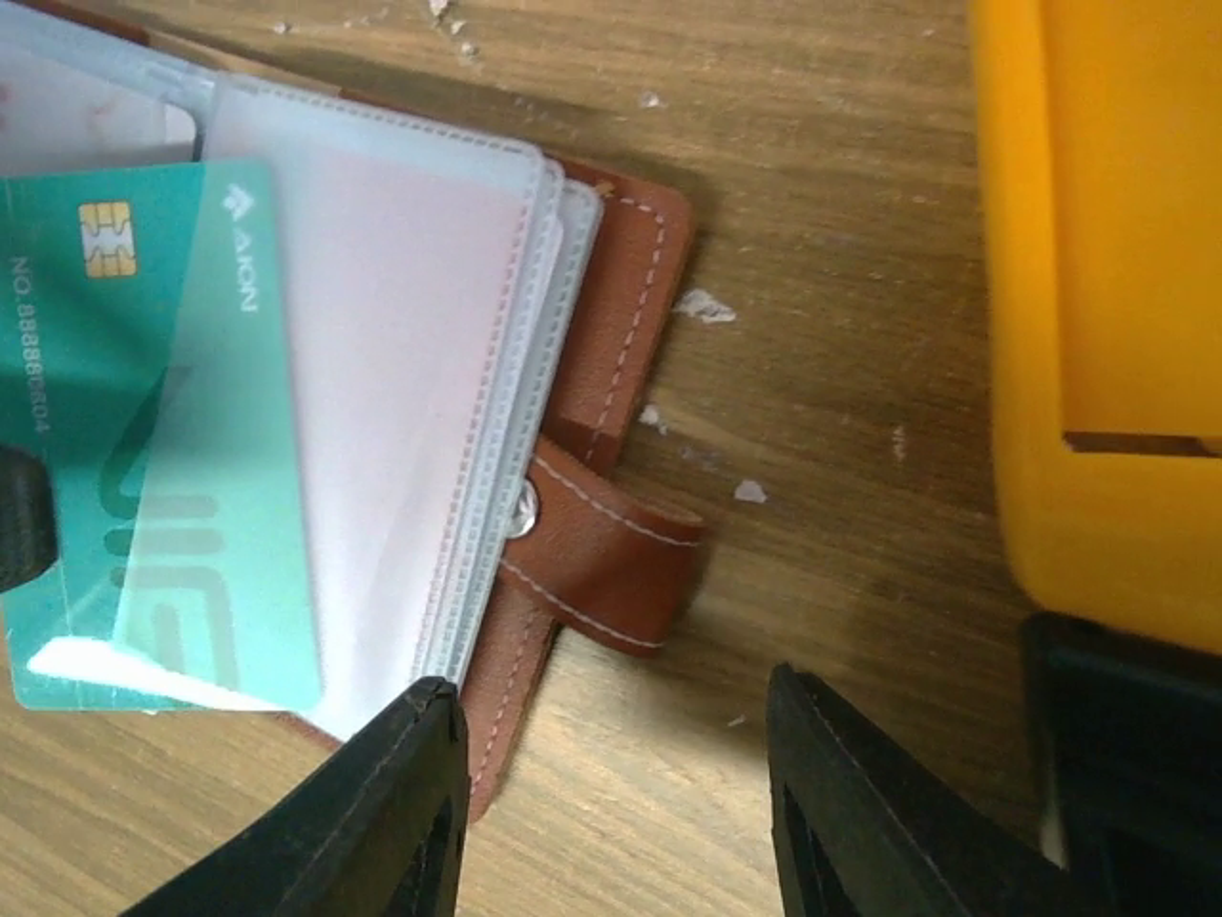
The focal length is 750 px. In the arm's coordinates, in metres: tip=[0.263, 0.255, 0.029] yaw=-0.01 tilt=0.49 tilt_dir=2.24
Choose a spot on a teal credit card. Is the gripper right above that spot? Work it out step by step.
Teal credit card: pixel (146, 386)
Spot straight below the gripper: (656, 669)
Gap right in the picture ≈ -0.076 m
Gap up in the picture ≈ 0.044 m
Picture right, in the arm's axes = (cos(yaw), sin(yaw)) = (cos(-0.01), sin(-0.01)) = (1.000, -0.010)
Picture up, in the arm's axes = (-sin(yaw), cos(yaw)) = (0.010, 1.000)
Move = gap right × picture right + gap up × picture up = -0.076 × (1.000, -0.010) + 0.044 × (0.010, 1.000) = (-0.076, 0.045) m
Target = tip + move = (0.263, 0.255) + (-0.076, 0.045) = (0.187, 0.300) m
Distance to move = √((-0.076)² + 0.045²) = 0.088 m
Lined up (within 0.02 m)? 0.088 ≥ 0.02, so no
